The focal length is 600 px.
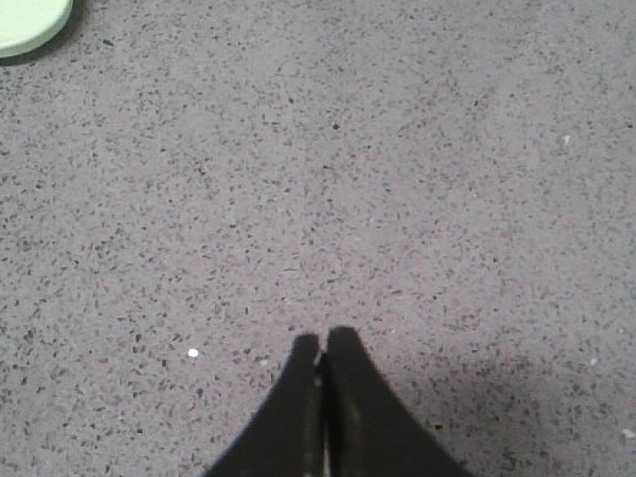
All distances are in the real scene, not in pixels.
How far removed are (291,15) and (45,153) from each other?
144 millimetres

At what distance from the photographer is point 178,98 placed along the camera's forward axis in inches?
11.44

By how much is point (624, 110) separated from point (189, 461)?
260mm

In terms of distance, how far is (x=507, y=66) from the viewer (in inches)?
12.25

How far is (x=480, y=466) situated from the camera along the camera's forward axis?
224mm

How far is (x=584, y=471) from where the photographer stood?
8.87 inches

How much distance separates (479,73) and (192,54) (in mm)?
148

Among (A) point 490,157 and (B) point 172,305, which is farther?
(A) point 490,157

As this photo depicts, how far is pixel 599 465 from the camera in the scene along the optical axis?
0.23 m

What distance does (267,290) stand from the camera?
9.78 inches

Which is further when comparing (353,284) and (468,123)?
(468,123)

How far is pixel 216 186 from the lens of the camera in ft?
0.88

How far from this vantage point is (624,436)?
0.23 meters

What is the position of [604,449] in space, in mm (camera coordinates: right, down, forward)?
(107, 78, 229)

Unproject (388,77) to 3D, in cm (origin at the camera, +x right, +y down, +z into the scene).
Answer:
(3.6, -8.2, 30.4)

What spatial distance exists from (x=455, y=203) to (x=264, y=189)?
0.09m

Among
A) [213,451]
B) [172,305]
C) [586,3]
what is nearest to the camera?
[213,451]

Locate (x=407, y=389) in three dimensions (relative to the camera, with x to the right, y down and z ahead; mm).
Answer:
(34, 58, 234)

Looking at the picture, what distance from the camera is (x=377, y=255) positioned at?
259 millimetres

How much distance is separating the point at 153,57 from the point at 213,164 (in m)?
0.07

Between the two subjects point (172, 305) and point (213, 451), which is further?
point (172, 305)

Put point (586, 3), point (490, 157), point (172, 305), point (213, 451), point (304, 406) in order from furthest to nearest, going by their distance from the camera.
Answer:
point (586, 3)
point (490, 157)
point (172, 305)
point (213, 451)
point (304, 406)

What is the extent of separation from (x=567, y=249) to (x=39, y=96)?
0.830ft
